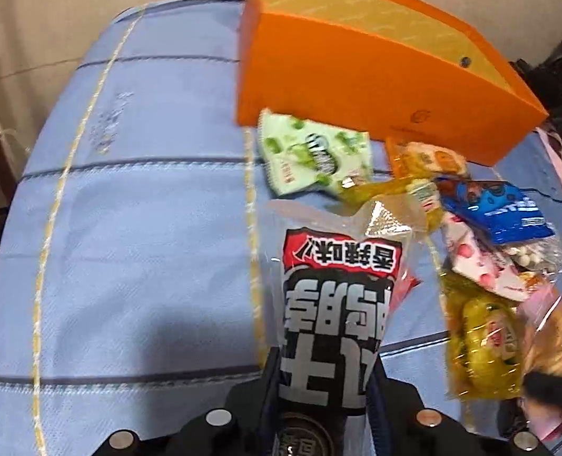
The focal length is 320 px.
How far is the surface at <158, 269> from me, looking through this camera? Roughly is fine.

0.20 m.

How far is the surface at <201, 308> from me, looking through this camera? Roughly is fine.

0.20 m.

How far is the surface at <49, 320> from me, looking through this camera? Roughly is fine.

0.17 m.

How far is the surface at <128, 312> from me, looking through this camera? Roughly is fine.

0.18 m.

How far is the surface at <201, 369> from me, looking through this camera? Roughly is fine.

0.18 m.

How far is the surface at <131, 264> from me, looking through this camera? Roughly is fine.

0.20 m.

